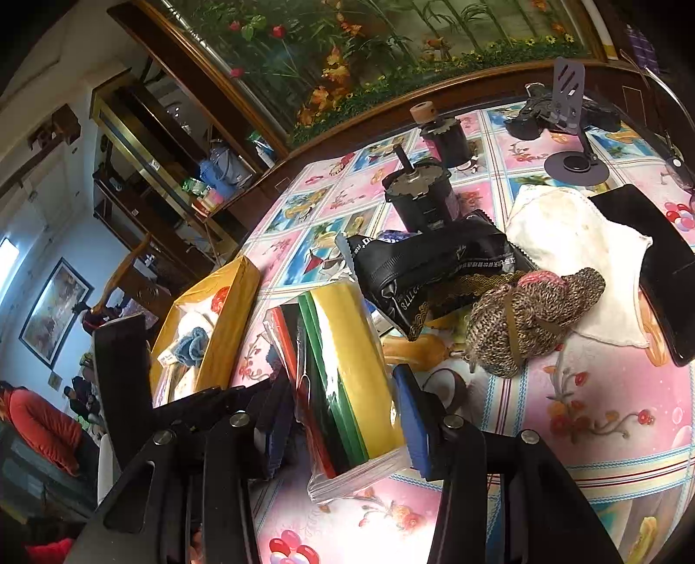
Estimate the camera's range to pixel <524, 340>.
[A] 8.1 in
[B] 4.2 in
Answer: B
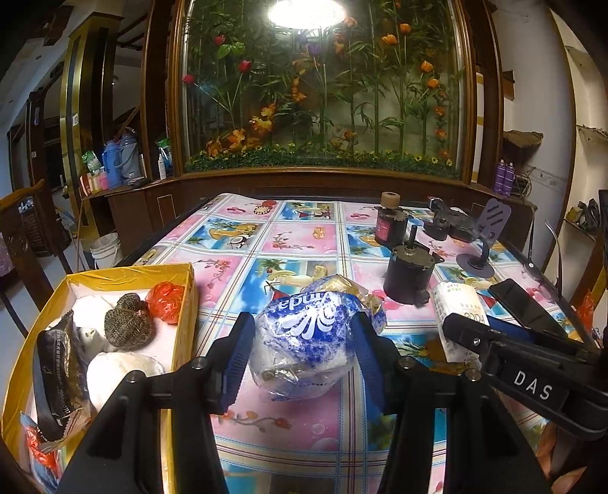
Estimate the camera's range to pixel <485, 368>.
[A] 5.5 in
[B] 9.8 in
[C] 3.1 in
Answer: C
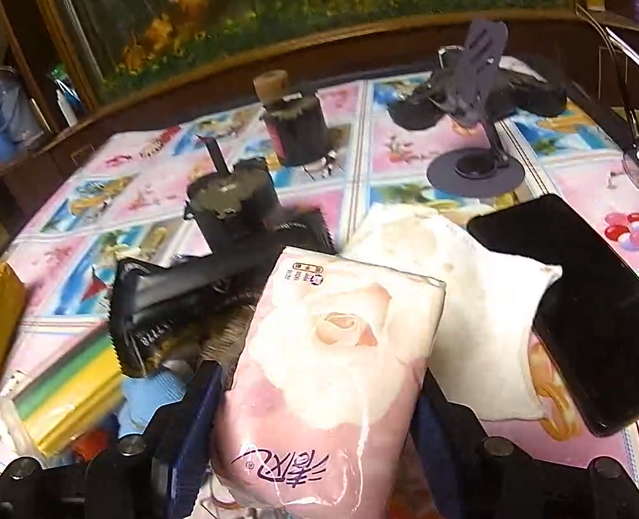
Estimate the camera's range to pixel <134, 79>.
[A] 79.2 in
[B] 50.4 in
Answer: B
